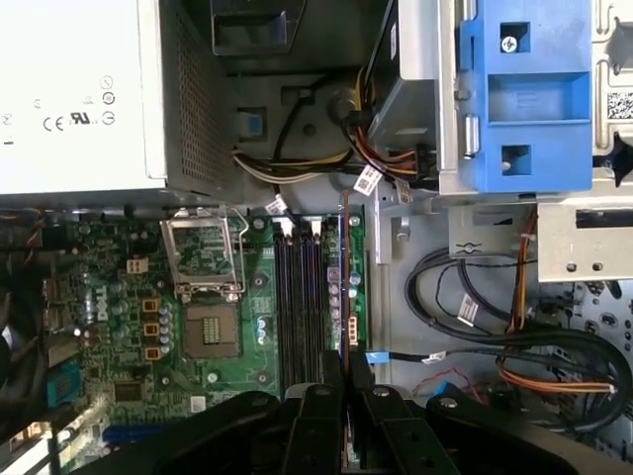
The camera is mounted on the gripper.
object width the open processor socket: 41 millimetres
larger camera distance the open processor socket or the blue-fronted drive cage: The open processor socket
